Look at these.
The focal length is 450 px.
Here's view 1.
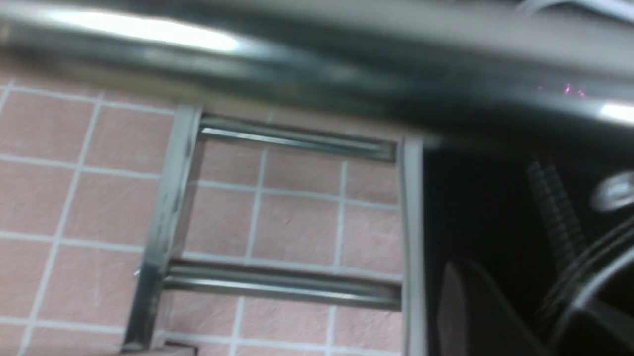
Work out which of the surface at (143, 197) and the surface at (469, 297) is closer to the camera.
surface at (469, 297)
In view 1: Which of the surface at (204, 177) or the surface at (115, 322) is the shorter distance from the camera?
surface at (115, 322)
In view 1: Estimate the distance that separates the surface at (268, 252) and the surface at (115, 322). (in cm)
8.2
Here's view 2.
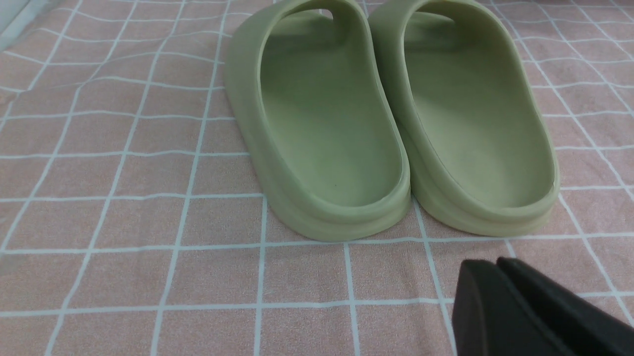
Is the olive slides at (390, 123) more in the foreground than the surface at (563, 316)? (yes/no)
No.
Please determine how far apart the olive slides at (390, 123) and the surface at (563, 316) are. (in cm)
21.4
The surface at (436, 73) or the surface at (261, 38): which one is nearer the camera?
surface at (261, 38)
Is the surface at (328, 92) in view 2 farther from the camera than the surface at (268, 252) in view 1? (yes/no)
Yes.
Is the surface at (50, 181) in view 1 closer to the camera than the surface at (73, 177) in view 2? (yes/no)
Yes.
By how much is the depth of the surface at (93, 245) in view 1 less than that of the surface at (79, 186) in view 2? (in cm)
5.7
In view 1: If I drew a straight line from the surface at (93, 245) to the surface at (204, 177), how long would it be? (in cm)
6.7
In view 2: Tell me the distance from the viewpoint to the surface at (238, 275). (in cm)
24.5
